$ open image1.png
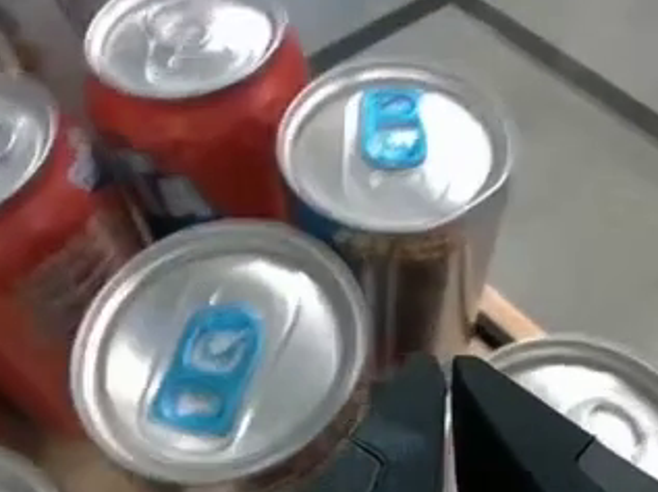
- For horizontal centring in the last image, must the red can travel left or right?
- right
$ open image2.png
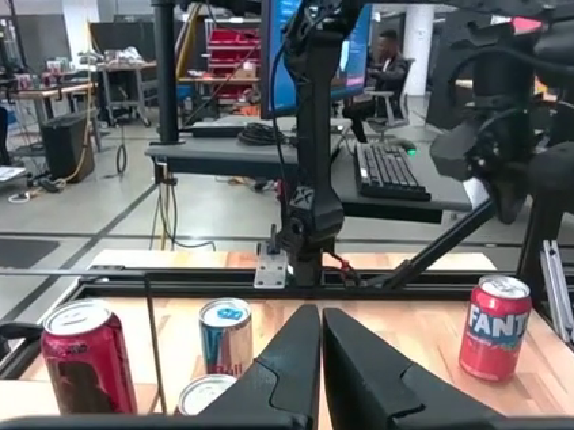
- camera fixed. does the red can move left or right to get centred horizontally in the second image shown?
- left
